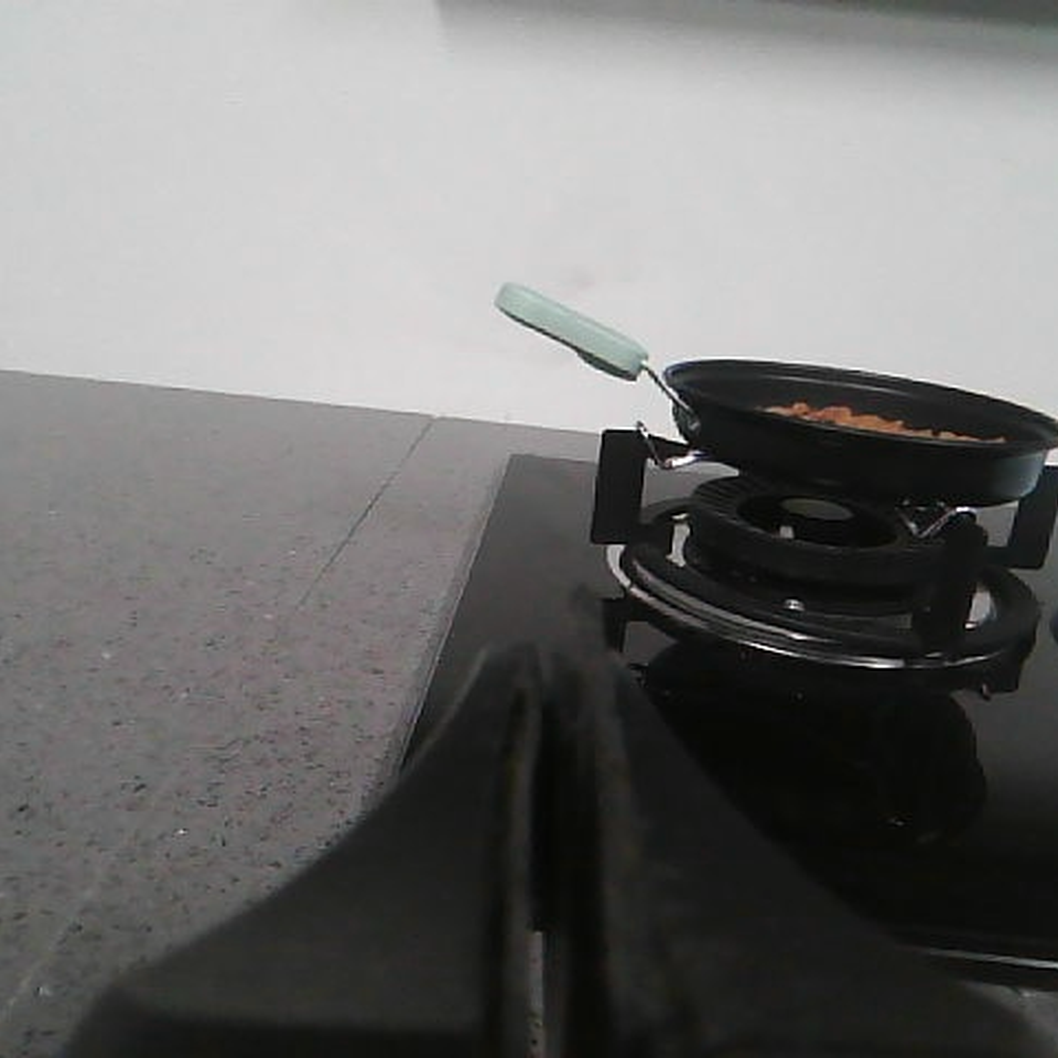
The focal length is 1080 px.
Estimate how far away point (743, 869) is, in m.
0.072
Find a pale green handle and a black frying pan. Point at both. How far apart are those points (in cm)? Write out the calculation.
Pale green handle: pixel (600, 347), depth: about 41.6 cm
Black frying pan: pixel (743, 435), depth: about 40.5 cm
Gap in the image plane: about 6.3 cm
Depth gap = 41.6 - 40.5 = 1.1 cm
Straight-line distance = sqrt(gap in the image plane^2 + depth gap^2) = sqrt(6.3^2 + 1.1^2) = 6.4 cm
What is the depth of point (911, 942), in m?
0.255
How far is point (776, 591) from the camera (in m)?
0.426
